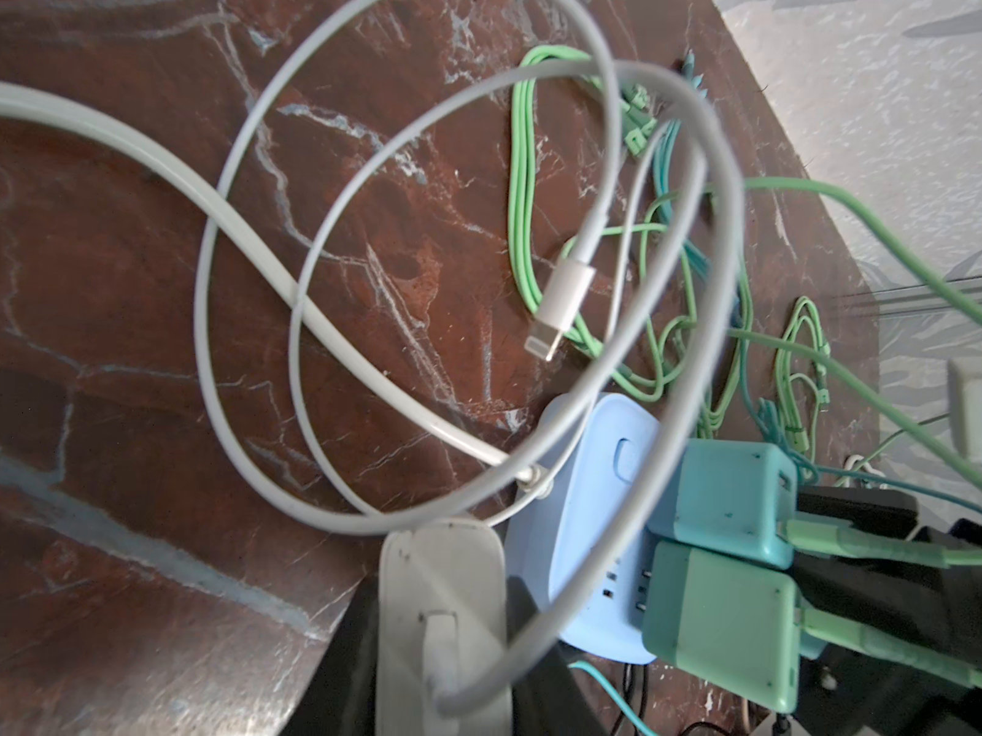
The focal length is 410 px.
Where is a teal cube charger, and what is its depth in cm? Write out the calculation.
Location: (730, 494)
Edges: (717, 551), (746, 442)
Apparent size = √((746 - 717)² + (551 - 442)²) = 113 px
Physical size ≈ 4.1 cm
Depth = focal length × physical size / apparent size = 410 × 4.1 / 113 = 14.9 cm
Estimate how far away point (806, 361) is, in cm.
43.2
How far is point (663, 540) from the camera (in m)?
0.181
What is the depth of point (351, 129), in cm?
14.6
